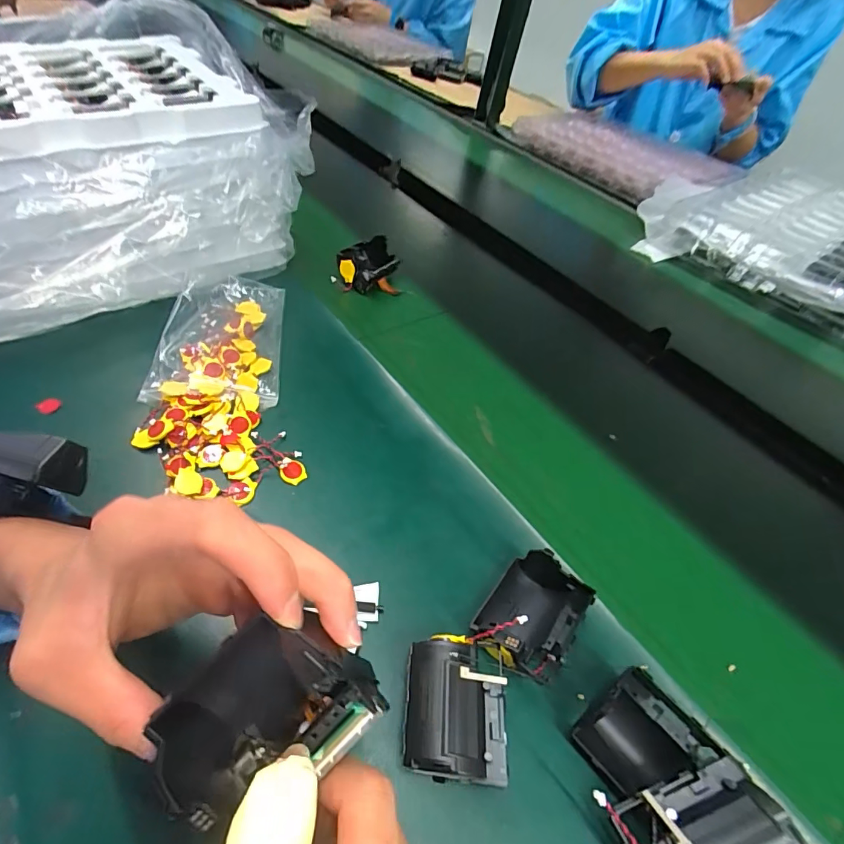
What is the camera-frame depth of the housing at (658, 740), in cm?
25.4
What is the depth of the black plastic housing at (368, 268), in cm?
54.9
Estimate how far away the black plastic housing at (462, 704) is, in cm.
25.4
